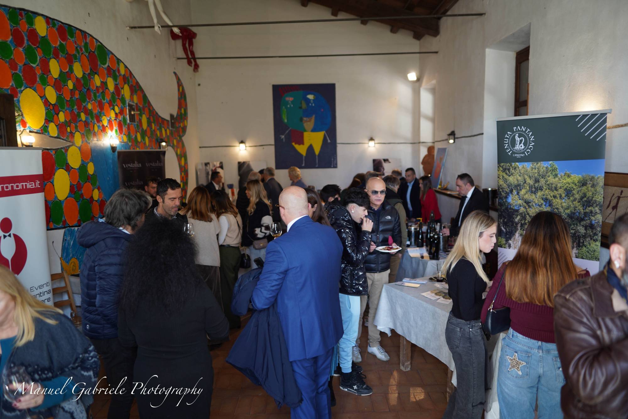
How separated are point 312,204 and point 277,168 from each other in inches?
320

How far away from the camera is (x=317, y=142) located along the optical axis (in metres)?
11.3

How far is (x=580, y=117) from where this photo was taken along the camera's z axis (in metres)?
3.37

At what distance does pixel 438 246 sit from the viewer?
469 cm

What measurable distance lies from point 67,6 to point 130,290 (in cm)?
429

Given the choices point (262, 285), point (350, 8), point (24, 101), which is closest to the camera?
point (262, 285)

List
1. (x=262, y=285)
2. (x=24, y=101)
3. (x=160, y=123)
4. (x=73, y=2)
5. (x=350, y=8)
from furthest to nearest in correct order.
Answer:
1. (x=350, y=8)
2. (x=160, y=123)
3. (x=73, y=2)
4. (x=24, y=101)
5. (x=262, y=285)

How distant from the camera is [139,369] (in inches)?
80.0

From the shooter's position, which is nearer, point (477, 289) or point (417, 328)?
point (477, 289)

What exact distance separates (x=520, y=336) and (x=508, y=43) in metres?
5.35

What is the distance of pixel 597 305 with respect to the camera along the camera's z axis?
3.99 feet

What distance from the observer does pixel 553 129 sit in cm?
353

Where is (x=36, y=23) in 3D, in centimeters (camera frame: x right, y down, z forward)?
(-272, -182, 404)

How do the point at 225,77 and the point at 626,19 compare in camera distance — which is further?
the point at 225,77

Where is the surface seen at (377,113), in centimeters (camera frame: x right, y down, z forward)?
(174, -263, 1130)

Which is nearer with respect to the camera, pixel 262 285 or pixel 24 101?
pixel 262 285

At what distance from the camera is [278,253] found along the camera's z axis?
223 centimetres

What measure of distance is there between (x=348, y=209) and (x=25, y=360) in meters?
2.30

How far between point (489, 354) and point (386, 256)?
134 cm

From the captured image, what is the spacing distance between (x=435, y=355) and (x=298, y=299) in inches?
58.5

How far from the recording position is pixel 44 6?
4.20 m

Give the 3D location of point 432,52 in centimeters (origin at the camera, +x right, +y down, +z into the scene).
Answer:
(268, -355, 930)

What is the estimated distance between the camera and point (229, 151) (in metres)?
11.2
